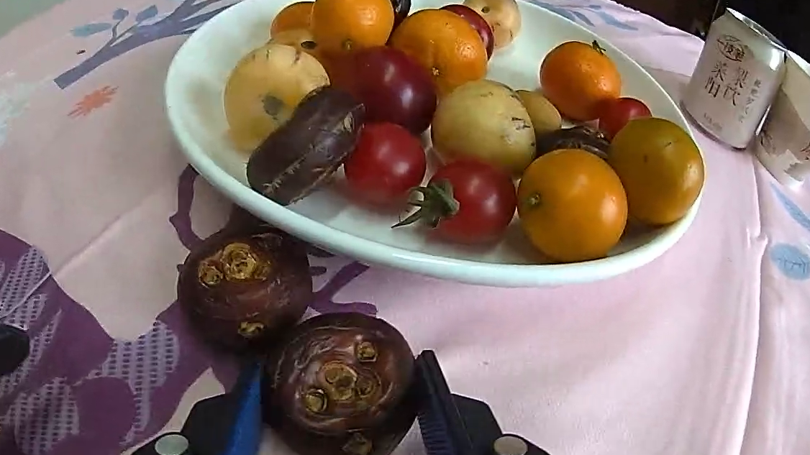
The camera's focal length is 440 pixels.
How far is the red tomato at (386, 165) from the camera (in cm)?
15.2
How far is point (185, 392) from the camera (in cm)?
12.2
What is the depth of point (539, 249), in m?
0.128
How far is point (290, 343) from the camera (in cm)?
11.3
